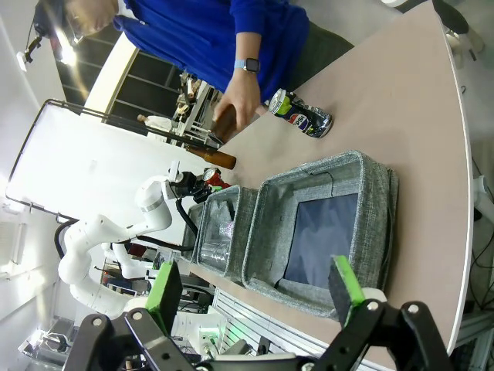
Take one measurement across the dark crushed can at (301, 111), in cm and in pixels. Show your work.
Real size: about 4.8 cm
Opposite edges: (294, 124), (306, 104)
Size in the image = sqrt((306 - 294)^2 + (124 - 104)^2) = 23 px
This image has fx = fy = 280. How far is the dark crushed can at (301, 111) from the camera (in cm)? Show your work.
Depth = focal length * real size / size in the image = 280 * 4.8 / 23 = 58.4 cm
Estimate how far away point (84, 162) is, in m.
1.978
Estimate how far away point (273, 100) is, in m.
0.550
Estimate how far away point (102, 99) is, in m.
3.964
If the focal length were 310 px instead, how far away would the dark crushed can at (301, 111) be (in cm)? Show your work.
Depth = focal length * real size / size in the image = 310 * 4.8 / 23 = 64.7 cm
